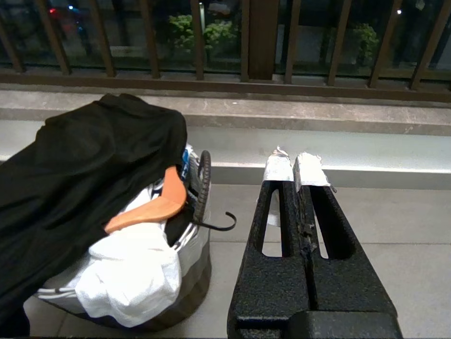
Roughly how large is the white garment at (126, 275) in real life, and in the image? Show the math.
Physical size ~ 12.6 cm
Edges: (110, 234), (145, 321)
Apparent size = sqrt((145 - 110)**2 + (321 - 234)**2) = 94 px
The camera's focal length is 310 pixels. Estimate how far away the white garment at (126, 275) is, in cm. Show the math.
Depth = focal length * physical size / apparent size = 310 * 12.6 / 94 = 41.6 cm
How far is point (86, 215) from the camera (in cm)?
46.7
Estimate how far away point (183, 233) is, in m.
0.465
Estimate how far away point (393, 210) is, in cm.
94.7
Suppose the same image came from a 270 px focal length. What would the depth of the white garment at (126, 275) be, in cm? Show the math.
Depth = focal length * physical size / apparent size = 270 * 12.6 / 94 = 36.2 cm
